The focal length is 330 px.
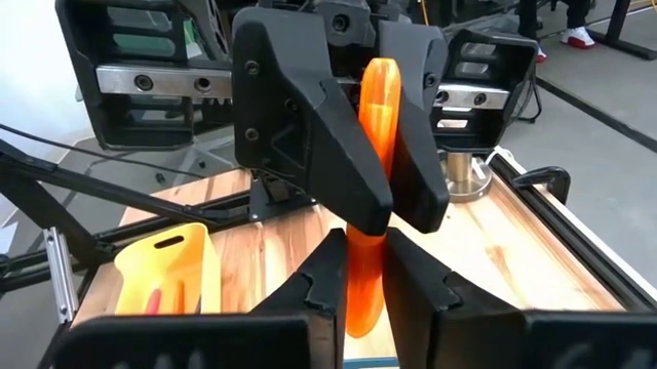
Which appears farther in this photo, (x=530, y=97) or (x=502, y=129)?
(x=530, y=97)

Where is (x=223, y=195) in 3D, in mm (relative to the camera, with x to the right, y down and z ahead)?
(-230, 23, 685)

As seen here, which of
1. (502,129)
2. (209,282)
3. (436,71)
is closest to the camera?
(436,71)

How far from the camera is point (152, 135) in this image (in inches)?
5.64

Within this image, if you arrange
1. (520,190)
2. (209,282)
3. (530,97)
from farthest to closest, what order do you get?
(530,97)
(520,190)
(209,282)

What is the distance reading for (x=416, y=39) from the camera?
0.405ft

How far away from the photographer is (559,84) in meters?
2.333

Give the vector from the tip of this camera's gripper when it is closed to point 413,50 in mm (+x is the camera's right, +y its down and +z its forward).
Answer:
(18, -68, 13)

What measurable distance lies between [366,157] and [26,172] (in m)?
0.603

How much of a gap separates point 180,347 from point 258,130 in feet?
0.319

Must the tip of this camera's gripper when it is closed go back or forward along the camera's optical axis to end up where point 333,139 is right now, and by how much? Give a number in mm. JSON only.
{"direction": "back", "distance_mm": 25}

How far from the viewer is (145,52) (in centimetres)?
12.6

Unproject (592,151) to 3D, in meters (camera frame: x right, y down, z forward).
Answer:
(1.387, -0.178, 1.770)

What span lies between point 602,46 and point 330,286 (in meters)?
3.490

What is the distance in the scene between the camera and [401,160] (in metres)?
0.088

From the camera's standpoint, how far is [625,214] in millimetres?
1431

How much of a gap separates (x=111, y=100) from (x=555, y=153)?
2.140 meters

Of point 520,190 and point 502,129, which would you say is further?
point 520,190

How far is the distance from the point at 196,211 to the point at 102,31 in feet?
1.668

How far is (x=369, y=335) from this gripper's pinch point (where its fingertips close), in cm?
33.6

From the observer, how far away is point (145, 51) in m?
0.126

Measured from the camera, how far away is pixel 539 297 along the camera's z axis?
39.0cm

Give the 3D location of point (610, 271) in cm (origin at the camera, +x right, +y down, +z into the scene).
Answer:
(32.0, 10.1, 38.2)

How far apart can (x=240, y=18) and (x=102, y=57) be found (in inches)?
2.32

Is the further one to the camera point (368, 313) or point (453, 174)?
point (453, 174)

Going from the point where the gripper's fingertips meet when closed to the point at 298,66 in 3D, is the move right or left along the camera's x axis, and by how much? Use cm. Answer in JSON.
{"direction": "left", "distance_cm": 2.2}

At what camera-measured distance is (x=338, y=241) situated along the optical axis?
0.307 feet
